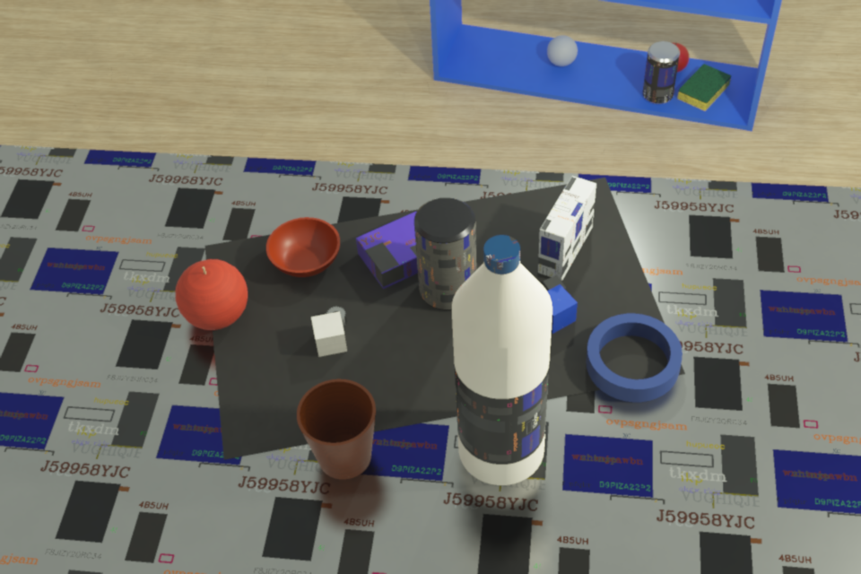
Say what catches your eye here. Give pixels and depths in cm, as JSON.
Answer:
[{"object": "can", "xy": [444, 249], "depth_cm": 123.5}, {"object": "cup", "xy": [336, 422], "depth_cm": 120.1}]

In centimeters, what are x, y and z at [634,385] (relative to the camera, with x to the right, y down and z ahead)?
(21.3, 10.2, 121.4)

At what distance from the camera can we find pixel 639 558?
1117mm

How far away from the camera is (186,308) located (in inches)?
50.05

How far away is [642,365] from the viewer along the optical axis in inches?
49.55

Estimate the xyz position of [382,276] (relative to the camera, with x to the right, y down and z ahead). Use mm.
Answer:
(-55, -12, 1326)

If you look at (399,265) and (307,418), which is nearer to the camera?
(307,418)

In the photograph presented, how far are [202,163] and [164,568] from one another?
0.561m

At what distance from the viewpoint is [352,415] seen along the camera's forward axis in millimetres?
1192

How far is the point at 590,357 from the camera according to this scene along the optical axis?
48.78 inches

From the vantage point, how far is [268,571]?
1.125 metres

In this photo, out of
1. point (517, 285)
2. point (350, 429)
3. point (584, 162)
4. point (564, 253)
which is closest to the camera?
point (517, 285)

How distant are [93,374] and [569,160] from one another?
4.447 ft

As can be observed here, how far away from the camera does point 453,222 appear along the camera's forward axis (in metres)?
1.238

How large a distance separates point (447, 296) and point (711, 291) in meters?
0.301

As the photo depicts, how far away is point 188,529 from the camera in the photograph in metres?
1.158

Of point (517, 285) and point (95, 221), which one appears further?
point (95, 221)

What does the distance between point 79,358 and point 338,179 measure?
15.15 inches
